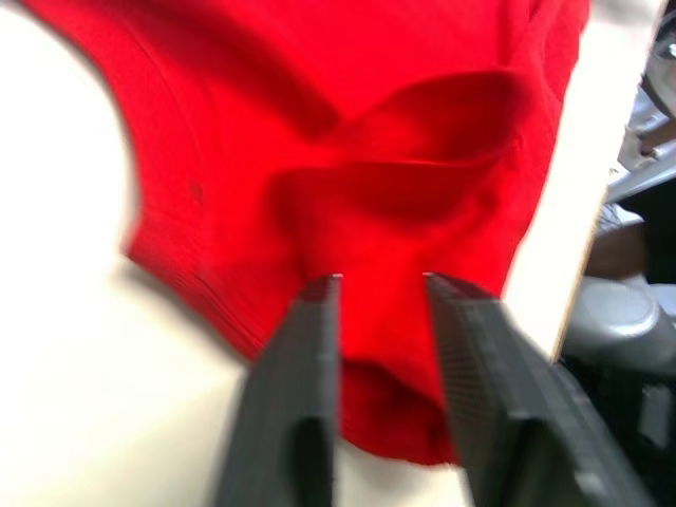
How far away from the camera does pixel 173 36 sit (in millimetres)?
139

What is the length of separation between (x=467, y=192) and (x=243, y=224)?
75mm

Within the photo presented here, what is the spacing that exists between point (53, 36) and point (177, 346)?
0.362 ft

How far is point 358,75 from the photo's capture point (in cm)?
16.5

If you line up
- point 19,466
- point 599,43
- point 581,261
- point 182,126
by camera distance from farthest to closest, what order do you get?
point 599,43 → point 581,261 → point 182,126 → point 19,466

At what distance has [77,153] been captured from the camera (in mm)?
122

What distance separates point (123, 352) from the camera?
10.6 centimetres

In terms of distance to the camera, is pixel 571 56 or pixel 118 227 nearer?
pixel 118 227

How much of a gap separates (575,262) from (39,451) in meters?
0.199

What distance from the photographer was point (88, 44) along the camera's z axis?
134 millimetres

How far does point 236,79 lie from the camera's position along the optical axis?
0.464 feet

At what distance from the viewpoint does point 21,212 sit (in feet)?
0.364

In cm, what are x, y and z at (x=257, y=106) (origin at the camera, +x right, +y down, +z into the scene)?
(-2.7, -5.0, 14.1)

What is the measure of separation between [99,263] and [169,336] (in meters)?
0.028

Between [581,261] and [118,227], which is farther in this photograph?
[581,261]

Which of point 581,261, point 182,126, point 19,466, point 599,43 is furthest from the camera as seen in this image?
point 599,43

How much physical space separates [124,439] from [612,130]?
0.928 ft

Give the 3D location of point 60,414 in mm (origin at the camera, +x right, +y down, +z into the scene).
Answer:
(-66, 39, 98)

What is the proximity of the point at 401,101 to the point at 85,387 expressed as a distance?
132mm

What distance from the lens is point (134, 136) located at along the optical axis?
0.412 feet

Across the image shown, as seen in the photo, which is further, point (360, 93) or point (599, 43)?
point (599, 43)

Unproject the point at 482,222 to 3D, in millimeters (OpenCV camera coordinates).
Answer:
(48, -10, 139)

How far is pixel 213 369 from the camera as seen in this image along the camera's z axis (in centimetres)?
11.0
